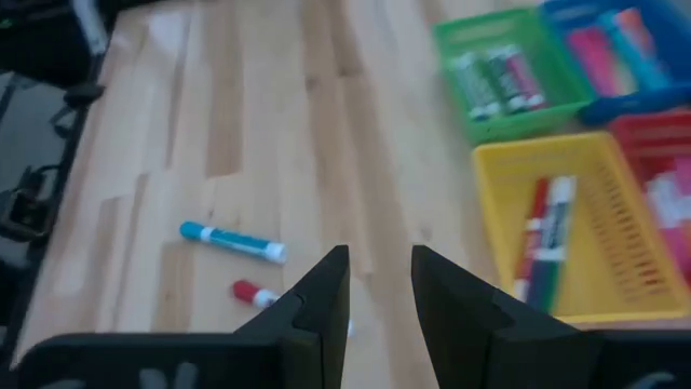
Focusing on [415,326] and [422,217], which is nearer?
[415,326]

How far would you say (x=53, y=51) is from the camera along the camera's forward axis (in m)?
0.597

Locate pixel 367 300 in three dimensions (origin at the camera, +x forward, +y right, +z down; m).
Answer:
(0.314, 0.018, 0.093)

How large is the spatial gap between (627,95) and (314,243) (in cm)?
31.8

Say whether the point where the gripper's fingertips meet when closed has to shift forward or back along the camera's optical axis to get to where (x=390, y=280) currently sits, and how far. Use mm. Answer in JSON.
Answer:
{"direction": "forward", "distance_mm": 210}

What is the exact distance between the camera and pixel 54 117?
50.0cm

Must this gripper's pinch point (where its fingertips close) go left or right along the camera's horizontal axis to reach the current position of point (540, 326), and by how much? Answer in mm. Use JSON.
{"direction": "right", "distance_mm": 22}

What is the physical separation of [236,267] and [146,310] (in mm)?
96

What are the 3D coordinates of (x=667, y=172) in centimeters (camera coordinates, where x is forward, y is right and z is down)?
(32.1, 29.6, -2.2)

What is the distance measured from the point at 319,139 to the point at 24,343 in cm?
36.1

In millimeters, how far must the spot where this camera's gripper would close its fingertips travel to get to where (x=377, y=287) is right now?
219

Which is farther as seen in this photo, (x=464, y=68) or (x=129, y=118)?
(x=129, y=118)

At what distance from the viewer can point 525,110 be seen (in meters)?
0.370

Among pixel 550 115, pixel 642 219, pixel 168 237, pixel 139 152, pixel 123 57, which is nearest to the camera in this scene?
pixel 642 219

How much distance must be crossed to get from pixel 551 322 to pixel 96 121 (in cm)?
58.7

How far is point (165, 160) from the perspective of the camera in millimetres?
431

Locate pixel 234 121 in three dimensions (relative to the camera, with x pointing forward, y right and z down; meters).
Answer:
(0.446, -0.143, -0.095)

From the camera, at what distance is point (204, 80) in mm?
492

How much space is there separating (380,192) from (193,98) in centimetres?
29.9

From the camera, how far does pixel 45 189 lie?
0.418 m

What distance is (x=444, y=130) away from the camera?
39.1cm

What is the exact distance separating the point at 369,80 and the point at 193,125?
23.4 cm

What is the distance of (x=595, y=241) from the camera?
30.1cm

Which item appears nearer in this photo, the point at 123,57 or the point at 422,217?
the point at 422,217

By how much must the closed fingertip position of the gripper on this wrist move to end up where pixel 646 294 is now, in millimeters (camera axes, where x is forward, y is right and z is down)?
(129, 195, 49)

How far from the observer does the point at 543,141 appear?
0.299m

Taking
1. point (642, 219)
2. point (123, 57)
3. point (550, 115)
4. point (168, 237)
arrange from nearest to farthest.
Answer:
1. point (642, 219)
2. point (550, 115)
3. point (168, 237)
4. point (123, 57)
